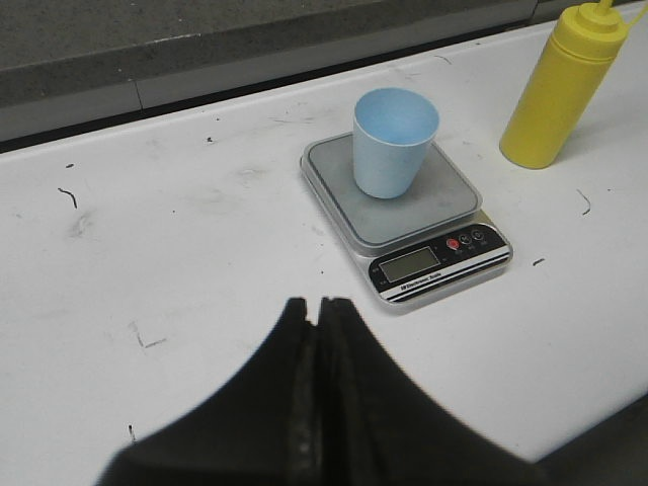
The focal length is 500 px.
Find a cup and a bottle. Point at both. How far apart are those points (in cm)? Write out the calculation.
Cup: pixel (395, 118), depth ≈ 46.3 cm
Bottle: pixel (588, 35), depth ≈ 44.7 cm
Gap in the image plane ≈ 18.4 cm
Depth gap = 46.3 − 44.7 = 1.6 cm
Straight-line distance = √(gap in the image plane² + depth gap²) = √(18.4² + 1.6²) = 18.5 cm
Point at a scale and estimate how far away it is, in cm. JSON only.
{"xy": [421, 245], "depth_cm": 46.6}
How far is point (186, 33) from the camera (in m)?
0.526
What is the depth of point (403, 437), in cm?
6.5
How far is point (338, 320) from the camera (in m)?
0.107
